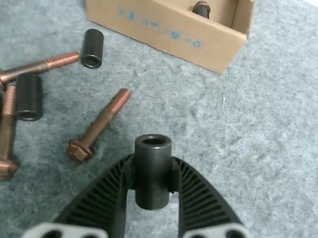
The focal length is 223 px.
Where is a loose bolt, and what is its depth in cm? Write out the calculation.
Position in the image: (100, 124)
Edge pixels: (72, 157), (127, 101)
Apparent size = √((127 - 72)² + (157 - 101)²) = 78 px
Physical size ≈ 6.4 cm
Distance from the camera = focal length × physical size / apparent size = 223 × 6.4 / 78 = 18.3 cm
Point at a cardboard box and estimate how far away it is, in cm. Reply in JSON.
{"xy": [169, 32], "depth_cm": 21.0}
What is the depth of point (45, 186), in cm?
15.4
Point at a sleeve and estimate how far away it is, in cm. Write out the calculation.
Position in the image: (153, 173)
Edge pixels: (152, 134), (152, 209)
Apparent size = 209 - 134 = 75 px
Physical size ≈ 4.1 cm
Distance from the camera = focal length × physical size / apparent size = 223 × 4.1 / 75 = 12.2 cm
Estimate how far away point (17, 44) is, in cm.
20.0
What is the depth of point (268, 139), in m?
0.213
